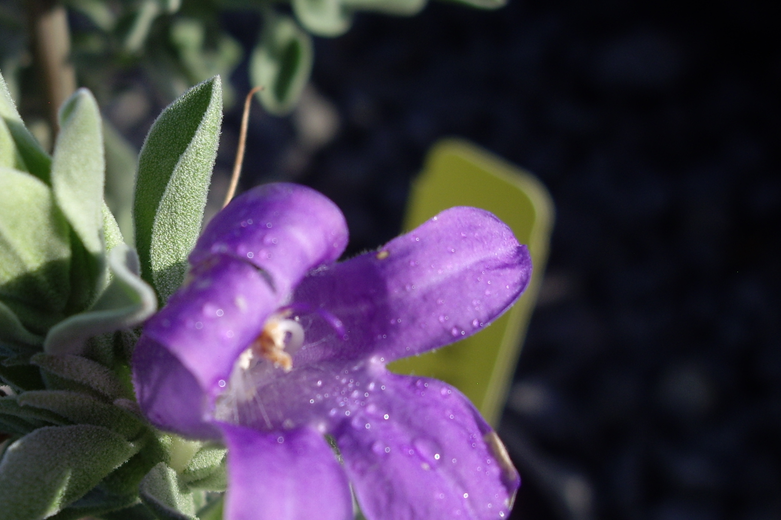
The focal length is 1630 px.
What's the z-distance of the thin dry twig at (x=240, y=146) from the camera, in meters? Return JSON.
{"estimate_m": 0.120}
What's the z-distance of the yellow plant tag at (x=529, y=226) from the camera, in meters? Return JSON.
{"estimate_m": 0.157}
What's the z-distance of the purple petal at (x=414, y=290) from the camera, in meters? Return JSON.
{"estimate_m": 0.107}
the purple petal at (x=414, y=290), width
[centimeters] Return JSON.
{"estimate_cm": 0.8}
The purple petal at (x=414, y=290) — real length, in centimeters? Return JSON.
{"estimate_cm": 1.5}
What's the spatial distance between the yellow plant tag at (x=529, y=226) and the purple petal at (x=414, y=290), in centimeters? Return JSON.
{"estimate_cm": 5.3}
